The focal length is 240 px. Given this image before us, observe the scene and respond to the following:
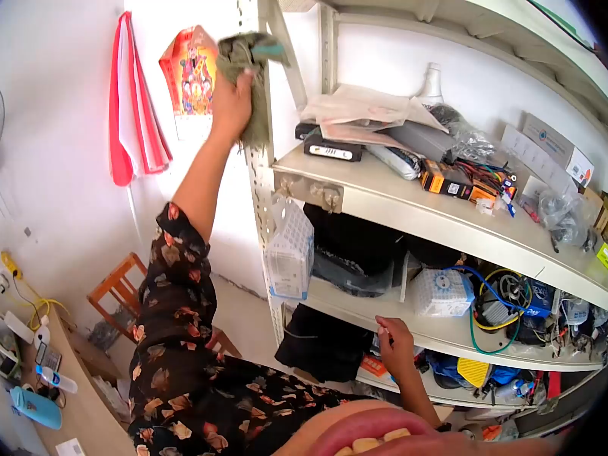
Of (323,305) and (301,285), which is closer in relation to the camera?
(301,285)

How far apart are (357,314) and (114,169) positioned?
1.411m

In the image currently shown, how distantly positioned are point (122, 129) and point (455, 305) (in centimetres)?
155.8

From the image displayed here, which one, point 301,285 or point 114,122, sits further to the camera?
point 114,122

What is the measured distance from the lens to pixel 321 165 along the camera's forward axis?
458 millimetres

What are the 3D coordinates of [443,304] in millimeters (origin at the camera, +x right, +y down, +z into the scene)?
(387, 209, 536)

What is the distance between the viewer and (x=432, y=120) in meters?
0.432

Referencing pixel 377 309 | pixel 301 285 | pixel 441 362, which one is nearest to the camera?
pixel 301 285

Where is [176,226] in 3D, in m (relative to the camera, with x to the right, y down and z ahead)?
(-0.175, -0.001, 0.290)

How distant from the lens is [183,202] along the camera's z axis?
0.299 m

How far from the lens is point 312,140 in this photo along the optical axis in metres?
0.436

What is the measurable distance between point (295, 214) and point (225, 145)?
8.73 inches

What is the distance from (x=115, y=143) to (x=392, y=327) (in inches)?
55.62

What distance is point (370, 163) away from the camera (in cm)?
44.6

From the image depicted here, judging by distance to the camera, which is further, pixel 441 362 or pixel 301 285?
pixel 441 362

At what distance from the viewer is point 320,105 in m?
0.463

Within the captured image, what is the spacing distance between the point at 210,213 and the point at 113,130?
109.9cm

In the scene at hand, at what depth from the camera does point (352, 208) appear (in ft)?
1.269

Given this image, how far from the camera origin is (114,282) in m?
0.806

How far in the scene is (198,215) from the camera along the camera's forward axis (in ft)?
1.026

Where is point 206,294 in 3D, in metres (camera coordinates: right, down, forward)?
(-0.156, 0.110, 0.348)

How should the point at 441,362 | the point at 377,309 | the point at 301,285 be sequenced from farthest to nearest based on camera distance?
the point at 441,362 → the point at 377,309 → the point at 301,285

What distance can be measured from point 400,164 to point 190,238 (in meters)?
0.369
